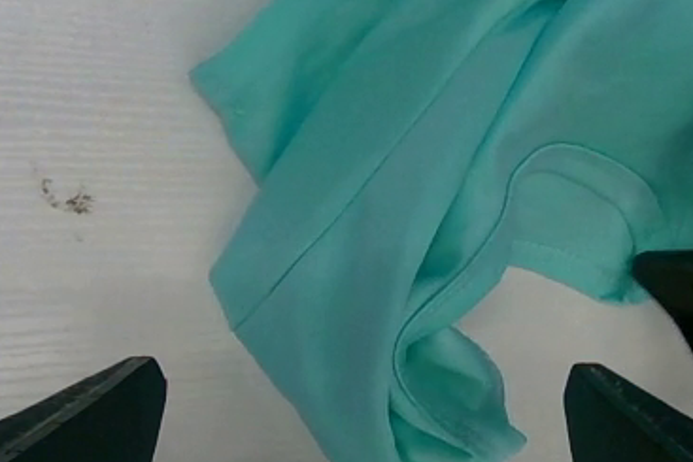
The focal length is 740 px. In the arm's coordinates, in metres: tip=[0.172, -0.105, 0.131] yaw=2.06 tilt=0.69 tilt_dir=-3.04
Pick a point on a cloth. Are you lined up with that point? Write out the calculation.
Cloth: at (576, 34)
Spot straight below the gripper: (288, 277)
Offset right in the image: about 0.091 m
Offset up in the image: about 0.074 m
Image right, in the arm's axes = (cos(yaw), sin(yaw)) = (cos(2.06), sin(2.06)) = (-0.470, 0.883)
Image up, in the arm's axes = (-sin(yaw), cos(yaw)) = (-0.883, -0.470)
Move = offset right * image right + offset up * image up = 0.091 * (-0.470, 0.883) + 0.074 * (-0.883, -0.470) = (-0.108, 0.046) m
Goal = tip + move = (0.172, -0.105) + (-0.108, 0.046) = (0.064, -0.059) m
Distance to move = sqrt((-0.108)^2 + 0.046^2) = 0.117 m
Lined up (within 0.02 m)? 0.117 >= 0.02, so no
